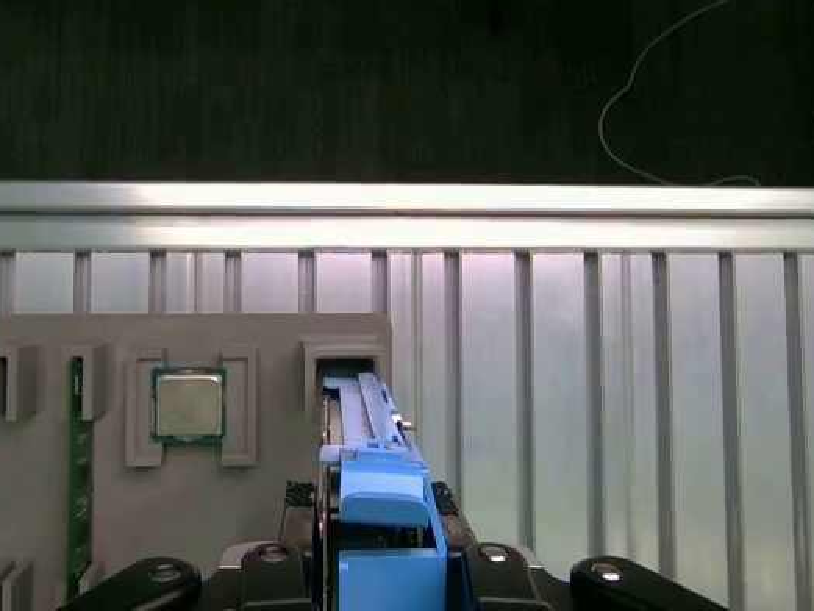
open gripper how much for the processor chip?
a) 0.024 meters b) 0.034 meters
b
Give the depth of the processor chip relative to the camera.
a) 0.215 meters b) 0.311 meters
b
